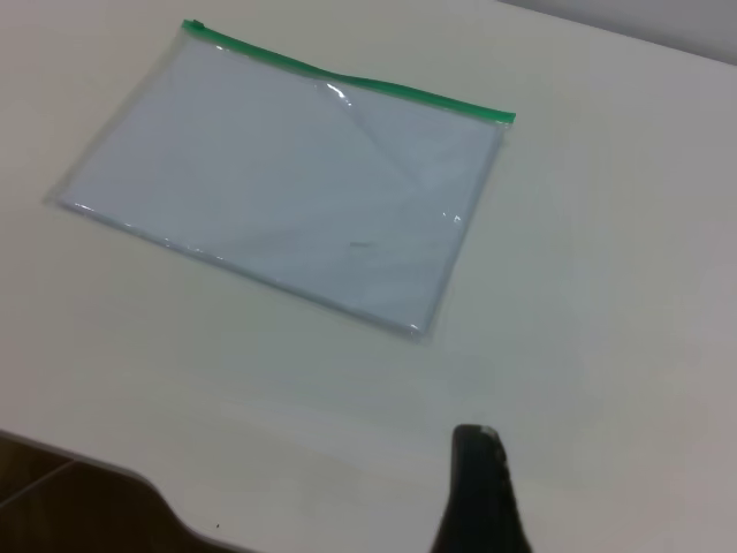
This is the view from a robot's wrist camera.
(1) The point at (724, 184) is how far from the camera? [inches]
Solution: 24.6 inches.
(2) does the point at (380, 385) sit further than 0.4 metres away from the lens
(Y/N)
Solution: Y.
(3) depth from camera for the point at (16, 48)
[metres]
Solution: 0.640 metres.
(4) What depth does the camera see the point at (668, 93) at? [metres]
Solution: 0.682 metres.
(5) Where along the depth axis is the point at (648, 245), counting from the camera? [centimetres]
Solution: 58.1 centimetres.
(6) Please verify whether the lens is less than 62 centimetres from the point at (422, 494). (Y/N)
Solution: Y.
